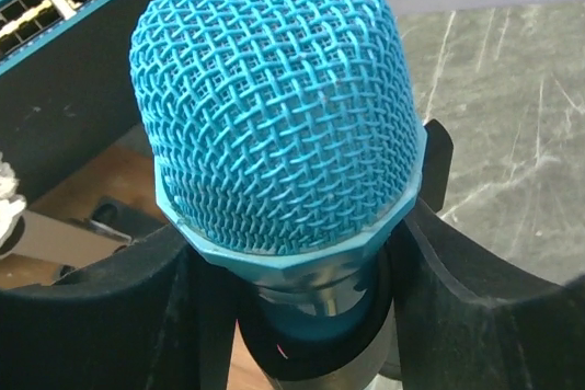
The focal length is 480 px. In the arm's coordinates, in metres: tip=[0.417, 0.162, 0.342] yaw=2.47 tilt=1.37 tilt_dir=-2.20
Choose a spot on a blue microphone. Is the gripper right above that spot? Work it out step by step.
Blue microphone: pixel (287, 135)
Spot straight below the gripper: (317, 187)
Error right in the image ≈ 0.014 m, after correcting for the viewing angle (in raw pixels, the point is left of the landing spot)
Error up in the image ≈ -0.019 m, after correcting for the viewing angle (in raw pixels, the point is above the landing spot)
Image right, in the arm's axes = (cos(yaw), sin(yaw)) = (cos(2.47), sin(2.47)) = (-0.783, 0.622)
Image up, in the arm's axes = (-sin(yaw), cos(yaw)) = (-0.622, -0.783)
Move = error right * image right + error up * image up = 0.014 * (-0.783, 0.622) + (-0.019) * (-0.622, -0.783) = (0.001, 0.024) m
New position = tip + move = (0.417, 0.162) + (0.001, 0.024) = (0.418, 0.186) m
Length of the move = sqrt(0.001^2 + 0.024^2) = 0.024 m
Lined up (within 0.02 m)? 0.024 >= 0.02, so no
